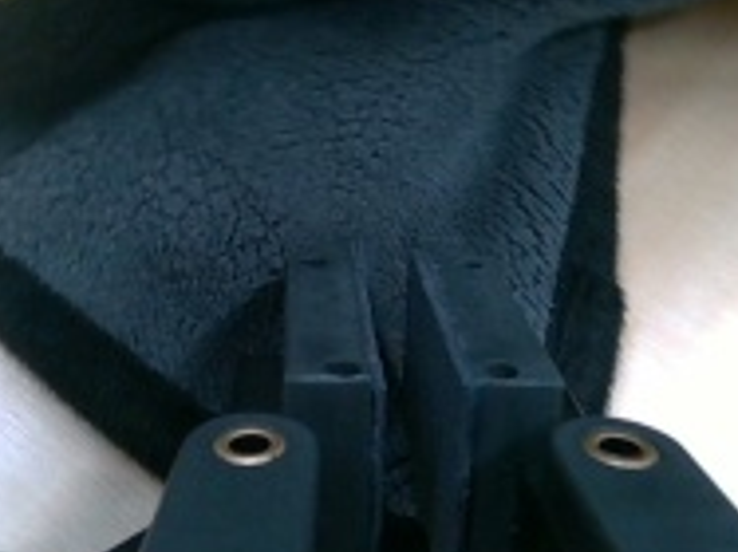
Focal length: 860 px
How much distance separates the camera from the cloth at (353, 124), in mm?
about 156 mm
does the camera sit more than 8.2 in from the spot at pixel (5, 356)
nope
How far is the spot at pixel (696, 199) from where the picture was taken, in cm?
about 16.8 cm
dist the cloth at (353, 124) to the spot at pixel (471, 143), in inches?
about 0.9 in
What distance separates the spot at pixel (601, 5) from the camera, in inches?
about 7.4 in
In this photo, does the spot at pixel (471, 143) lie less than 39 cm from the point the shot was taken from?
yep
